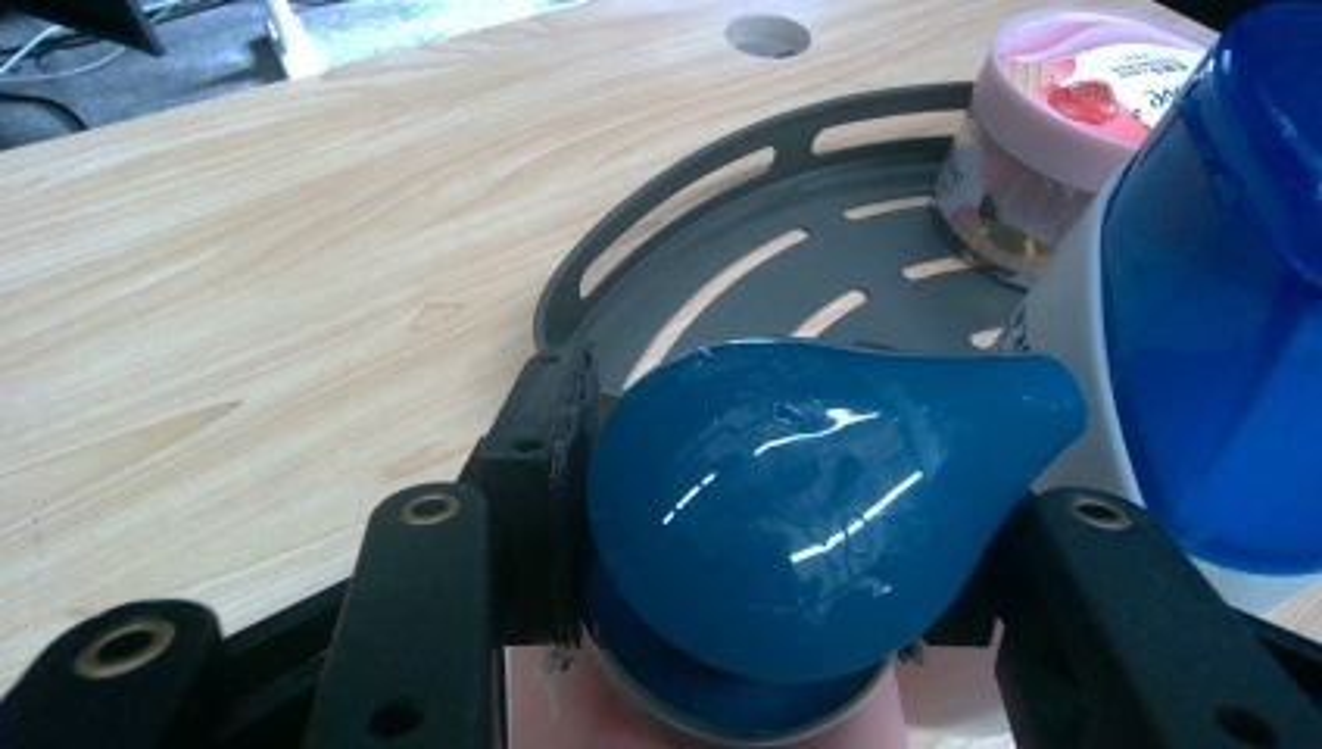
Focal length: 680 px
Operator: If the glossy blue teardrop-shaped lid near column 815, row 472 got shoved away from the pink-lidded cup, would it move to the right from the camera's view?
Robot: No
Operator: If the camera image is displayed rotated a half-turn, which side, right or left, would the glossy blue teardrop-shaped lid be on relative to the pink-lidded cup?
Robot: Right
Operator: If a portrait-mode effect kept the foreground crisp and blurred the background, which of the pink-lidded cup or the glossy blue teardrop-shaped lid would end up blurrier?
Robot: The pink-lidded cup
